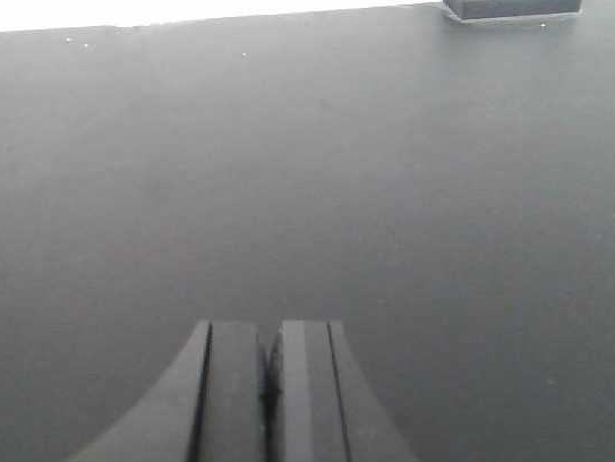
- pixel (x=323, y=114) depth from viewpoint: 21.9 in
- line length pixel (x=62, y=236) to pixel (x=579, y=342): 12.5 in
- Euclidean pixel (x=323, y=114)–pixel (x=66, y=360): 13.8 in
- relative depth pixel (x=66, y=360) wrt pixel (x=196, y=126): -8.3 in
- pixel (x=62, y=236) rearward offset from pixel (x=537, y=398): 4.6 in
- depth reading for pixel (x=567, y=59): 23.2 in
